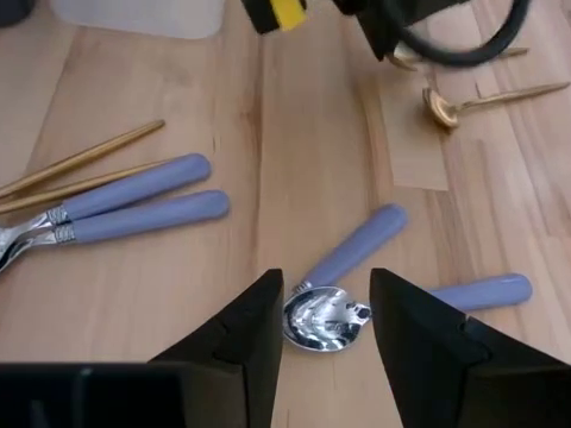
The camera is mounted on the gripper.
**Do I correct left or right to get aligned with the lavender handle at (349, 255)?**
Right

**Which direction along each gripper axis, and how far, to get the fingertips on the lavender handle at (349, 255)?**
0.8 inches to the right; 1.9 inches down; 4.5 inches forward

